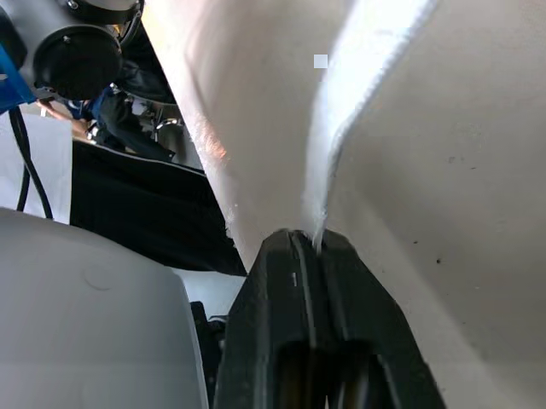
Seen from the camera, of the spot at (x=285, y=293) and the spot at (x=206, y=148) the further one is the spot at (x=206, y=148).
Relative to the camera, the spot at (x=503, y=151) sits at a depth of 99 mm.
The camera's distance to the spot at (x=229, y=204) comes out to 204 mm.
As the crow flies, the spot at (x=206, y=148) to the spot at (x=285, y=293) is 194 mm.
